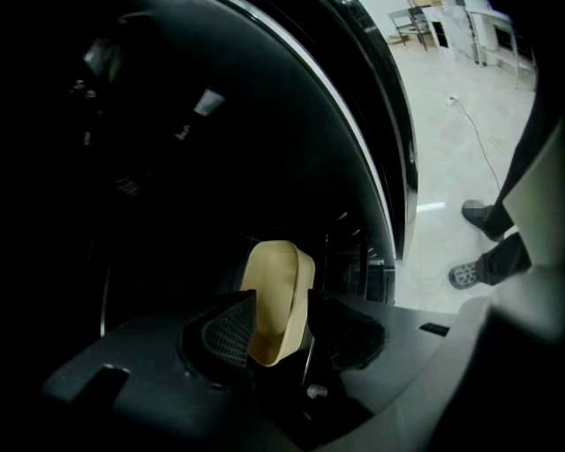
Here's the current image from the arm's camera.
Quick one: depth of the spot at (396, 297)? about 21.0 inches
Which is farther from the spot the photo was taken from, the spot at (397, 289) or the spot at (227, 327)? the spot at (397, 289)
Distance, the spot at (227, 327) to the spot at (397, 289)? about 33.6 inches
